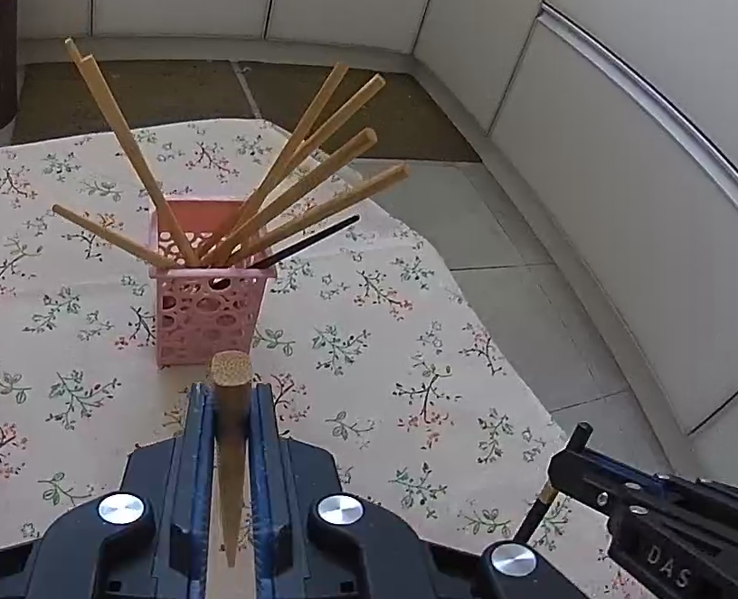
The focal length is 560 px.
> Where along the depth axis is pixel (53, 282), counting from the camera in m? Number only.
0.395
> I need to know which is nearer the camera, pixel (47, 368) or pixel (559, 387).
pixel (47, 368)
> What's the z-distance of pixel (145, 554) from the camera in m? Number only.
0.070
> How much distance lies between pixel (53, 282) and pixel (185, 582), point to point in m? Number only.
0.402
